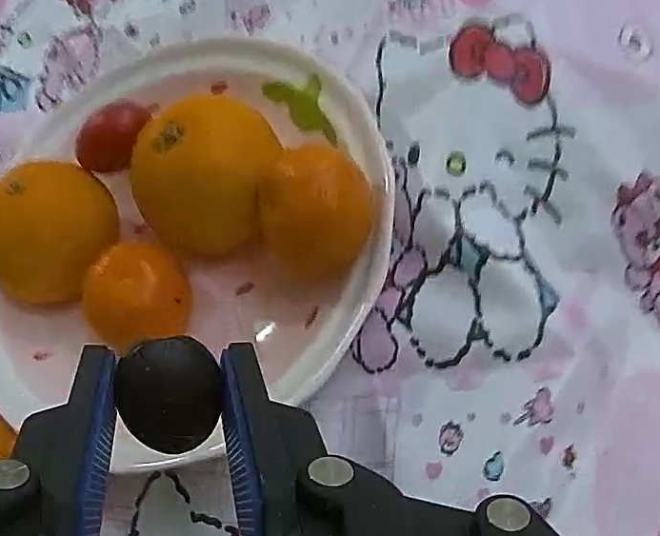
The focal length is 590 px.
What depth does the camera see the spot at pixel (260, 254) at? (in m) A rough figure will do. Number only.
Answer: 0.23
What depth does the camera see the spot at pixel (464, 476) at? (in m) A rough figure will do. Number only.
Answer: 0.17
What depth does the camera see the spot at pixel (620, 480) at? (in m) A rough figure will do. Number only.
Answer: 0.16
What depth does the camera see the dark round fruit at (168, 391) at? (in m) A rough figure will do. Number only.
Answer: 0.11
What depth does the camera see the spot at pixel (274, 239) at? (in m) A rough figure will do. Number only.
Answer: 0.20
